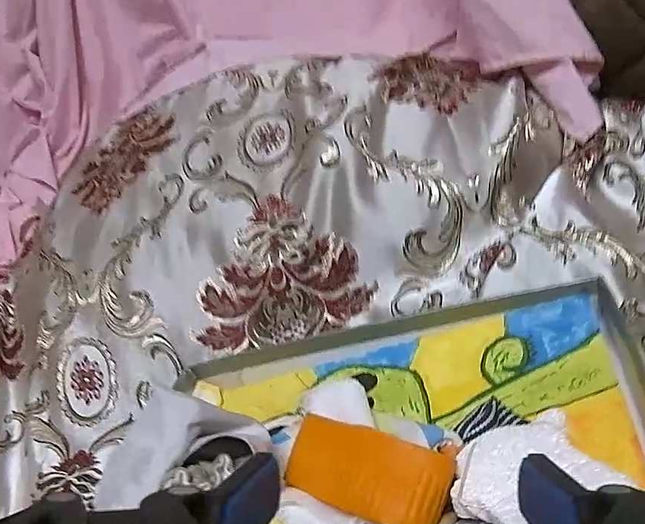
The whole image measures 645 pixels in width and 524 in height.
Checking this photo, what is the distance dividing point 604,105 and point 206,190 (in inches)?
17.35

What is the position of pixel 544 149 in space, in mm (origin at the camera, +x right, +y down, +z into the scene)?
(214, -115, 510)

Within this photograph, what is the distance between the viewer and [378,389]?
39.6 cm

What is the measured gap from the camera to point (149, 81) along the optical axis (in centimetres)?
91.0

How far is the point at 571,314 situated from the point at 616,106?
319 millimetres

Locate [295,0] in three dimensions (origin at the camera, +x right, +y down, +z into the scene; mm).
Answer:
(-54, -419, 824)

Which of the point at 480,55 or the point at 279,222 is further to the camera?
the point at 480,55

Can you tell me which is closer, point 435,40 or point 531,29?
point 531,29

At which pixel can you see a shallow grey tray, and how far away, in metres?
(634,349), 0.291 metres

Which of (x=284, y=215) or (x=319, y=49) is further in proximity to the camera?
(x=319, y=49)

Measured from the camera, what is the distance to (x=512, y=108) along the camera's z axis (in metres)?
0.52

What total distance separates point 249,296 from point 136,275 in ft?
0.38

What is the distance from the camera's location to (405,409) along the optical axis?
14.57 inches

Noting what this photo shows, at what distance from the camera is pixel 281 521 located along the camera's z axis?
0.820ft

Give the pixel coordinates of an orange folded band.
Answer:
(371,473)

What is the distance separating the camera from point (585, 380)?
32.1 cm

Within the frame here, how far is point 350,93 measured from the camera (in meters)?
0.55

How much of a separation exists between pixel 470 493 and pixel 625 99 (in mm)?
520

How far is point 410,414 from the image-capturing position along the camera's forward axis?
0.36m
